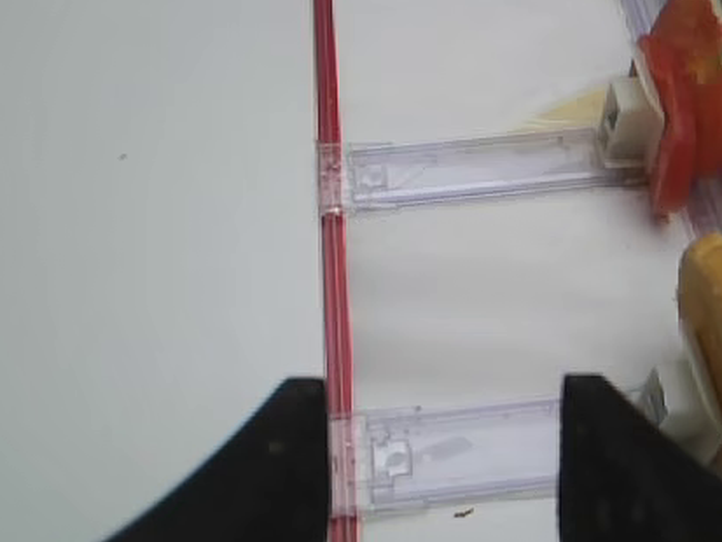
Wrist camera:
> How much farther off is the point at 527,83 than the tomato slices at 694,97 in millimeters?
75 mm.
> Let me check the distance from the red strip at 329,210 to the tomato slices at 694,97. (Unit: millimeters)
169 mm.
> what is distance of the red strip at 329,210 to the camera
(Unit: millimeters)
397 mm.
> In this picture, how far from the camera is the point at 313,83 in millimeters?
439 mm.
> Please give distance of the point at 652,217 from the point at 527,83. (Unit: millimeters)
98 mm.
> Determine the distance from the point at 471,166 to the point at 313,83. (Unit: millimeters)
97 mm.
